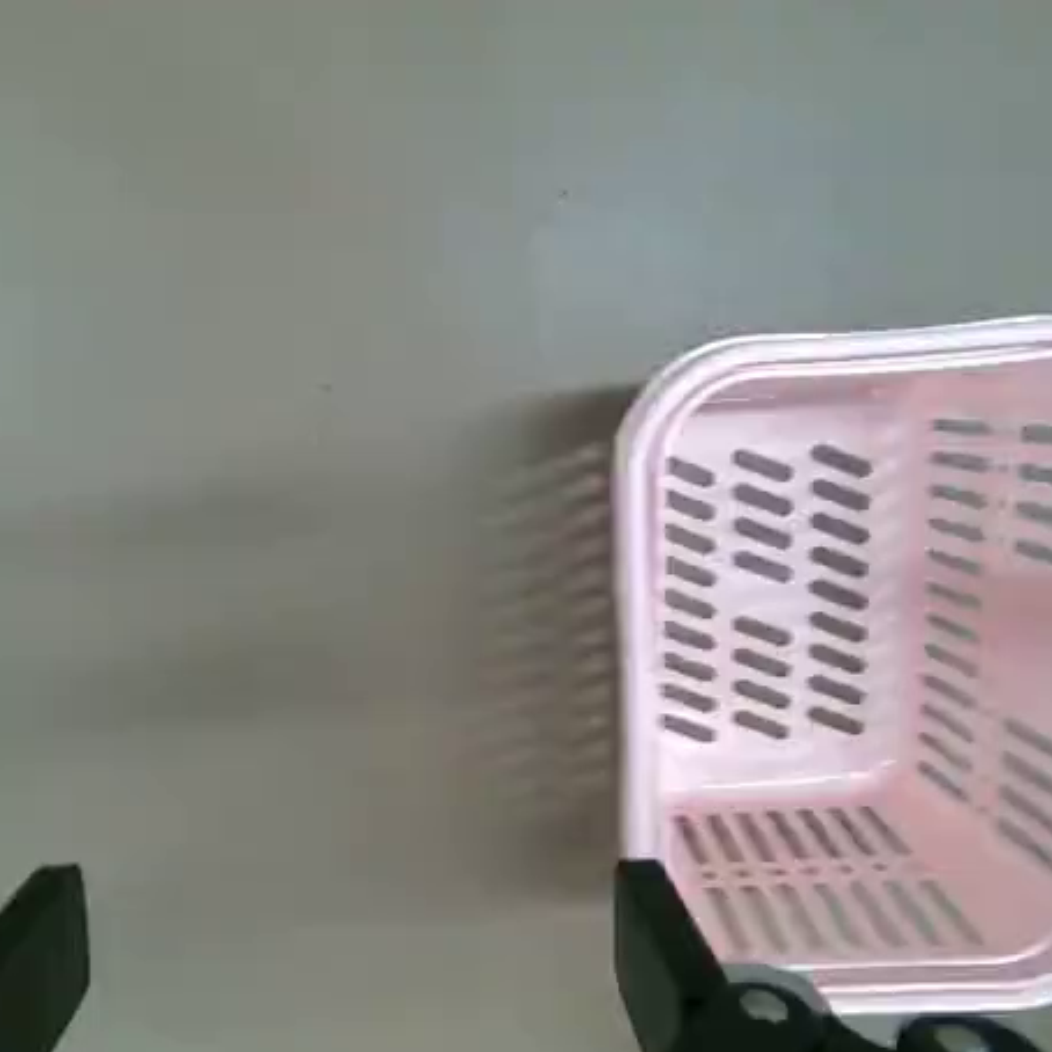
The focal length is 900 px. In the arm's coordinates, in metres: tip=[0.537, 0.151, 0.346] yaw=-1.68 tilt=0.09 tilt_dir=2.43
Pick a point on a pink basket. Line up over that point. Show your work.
Pink basket: pixel (881, 534)
Where the gripper would land: (426, 533)
Gap right in the image ≈ 0.244 m
Gap up in the image ≈ 0.000 m
Image right, in the arm's axes = (cos(yaw), sin(yaw)) = (cos(-1.68), sin(-1.68)) = (-0.109, -0.994)
Image up, in the arm's axes = (-sin(yaw), cos(yaw)) = (0.994, -0.109)
Move = gap right × image right + gap up × image up = 0.244 × (-0.109, -0.994) + 0.000 × (0.994, -0.109) = (-0.027, -0.243) m
Goal = tip + move = (0.537, 0.151) + (-0.027, -0.243) = (0.510, -0.092) m
Distance to move = √((-0.027)² + (-0.243)²) = 0.244 m
Lined up before the move (within 0.02 m)? 0.244 ≥ 0.02, so no
